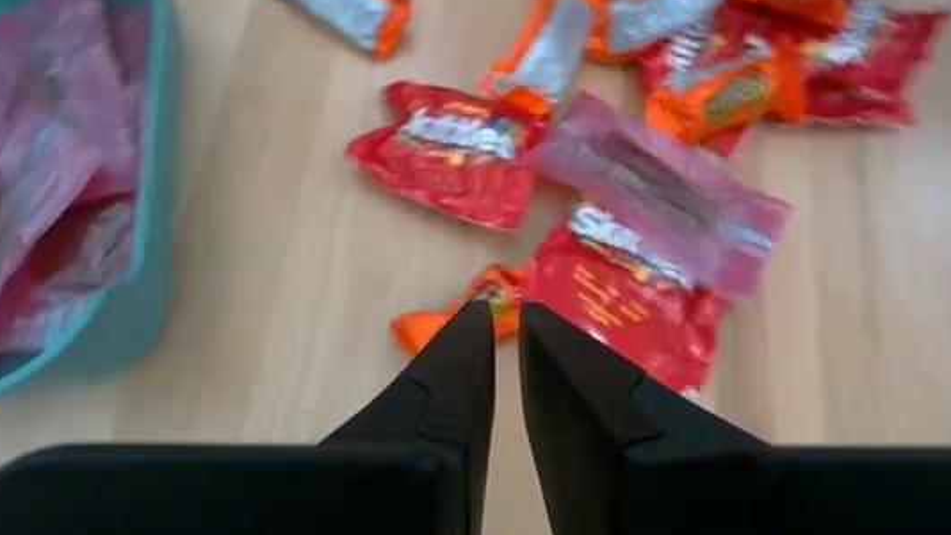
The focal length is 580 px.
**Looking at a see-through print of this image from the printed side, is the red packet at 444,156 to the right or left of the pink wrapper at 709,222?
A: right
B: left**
B

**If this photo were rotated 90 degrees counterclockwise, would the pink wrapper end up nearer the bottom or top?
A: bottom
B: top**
B

